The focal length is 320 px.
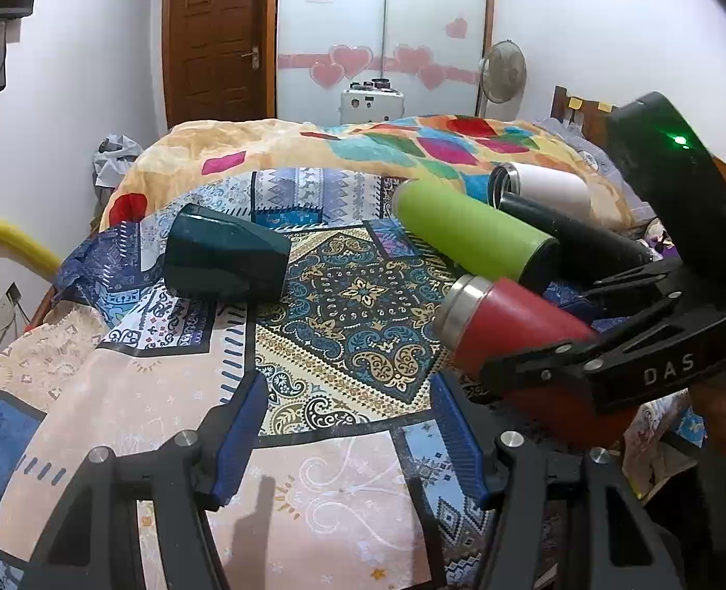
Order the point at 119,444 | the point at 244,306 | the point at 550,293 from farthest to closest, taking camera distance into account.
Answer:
the point at 550,293 → the point at 244,306 → the point at 119,444

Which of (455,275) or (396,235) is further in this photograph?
(396,235)

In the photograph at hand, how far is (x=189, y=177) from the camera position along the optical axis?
52.8 cm

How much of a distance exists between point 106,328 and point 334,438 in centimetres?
37.9

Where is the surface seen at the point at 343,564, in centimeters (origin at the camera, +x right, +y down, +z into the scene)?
(-0.7, 11.9, 10.4)

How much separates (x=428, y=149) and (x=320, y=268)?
2.074 ft

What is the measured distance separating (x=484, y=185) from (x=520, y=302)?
62.9 cm

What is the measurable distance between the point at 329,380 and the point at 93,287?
42.9cm

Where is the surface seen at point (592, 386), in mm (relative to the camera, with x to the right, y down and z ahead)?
(79, 31, 86)

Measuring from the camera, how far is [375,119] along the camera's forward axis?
1624 millimetres

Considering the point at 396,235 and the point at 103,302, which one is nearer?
the point at 396,235

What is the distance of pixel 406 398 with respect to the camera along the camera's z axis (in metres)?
0.18

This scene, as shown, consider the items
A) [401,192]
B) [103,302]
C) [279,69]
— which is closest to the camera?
[401,192]

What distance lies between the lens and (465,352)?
0.539 feet

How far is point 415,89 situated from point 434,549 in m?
2.36

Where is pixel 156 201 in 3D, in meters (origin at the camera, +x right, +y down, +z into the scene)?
(-0.407, -0.185, 0.518)

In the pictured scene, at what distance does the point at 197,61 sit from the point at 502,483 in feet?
9.53

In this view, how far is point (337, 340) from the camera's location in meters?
0.22

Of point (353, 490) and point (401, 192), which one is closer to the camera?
point (353, 490)

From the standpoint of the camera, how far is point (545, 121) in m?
1.18

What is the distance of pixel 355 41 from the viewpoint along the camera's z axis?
159.2cm

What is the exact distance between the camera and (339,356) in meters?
0.20

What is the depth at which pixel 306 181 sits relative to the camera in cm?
50.4
